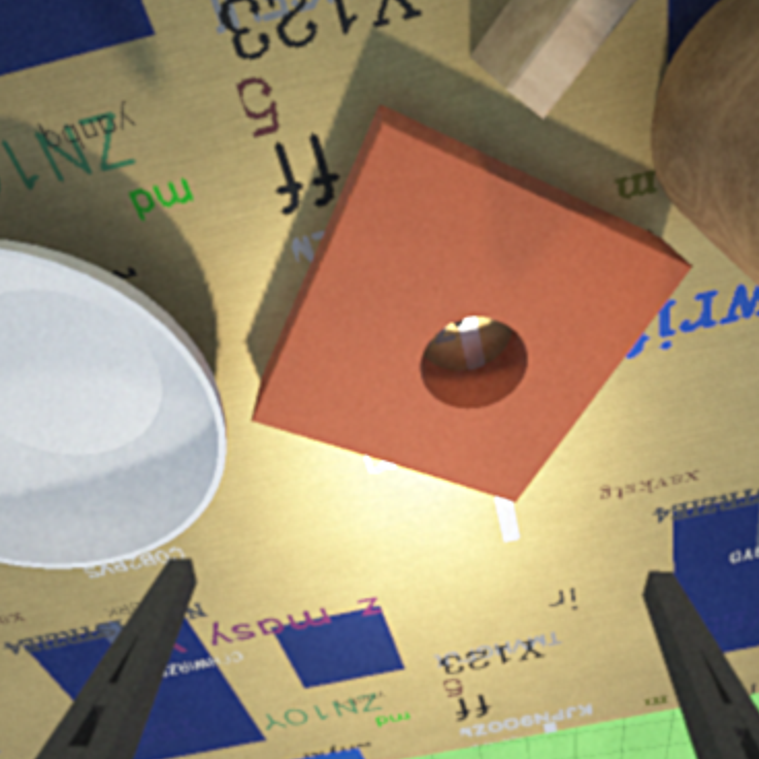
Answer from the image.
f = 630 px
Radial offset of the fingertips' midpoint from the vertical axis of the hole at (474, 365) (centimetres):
2 cm
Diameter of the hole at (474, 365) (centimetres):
3 cm
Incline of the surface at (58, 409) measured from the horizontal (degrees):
0 degrees
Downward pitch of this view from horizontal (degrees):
55 degrees
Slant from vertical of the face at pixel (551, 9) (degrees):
1 degree
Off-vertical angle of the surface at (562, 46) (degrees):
90 degrees
